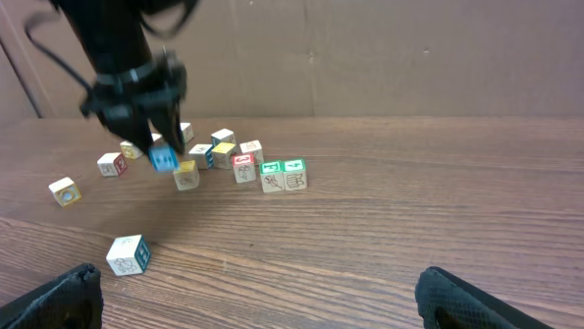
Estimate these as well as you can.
Query: How far ahead of your fingertips is the pale picture cube @ column 129, row 254, counting only the way the gripper faces?
1) 34.8 cm
2) 18.7 cm
Result: 2)
Query: What is the depth value of the green-faced cube @ column 294, row 171?
1) 59.8 cm
2) 42.0 cm
Result: 2)
Query: Which direction and how far sideways to align the fingertips with the green-faced cube @ column 294, row 171?
1) right: 3.4 cm
2) left: 3.4 cm
Result: 1)
Query: How big is the sideways gap from the hand to the white cube @ column 251, row 147, and which way?
1) left: 2.7 cm
2) right: 2.7 cm
Result: 1)
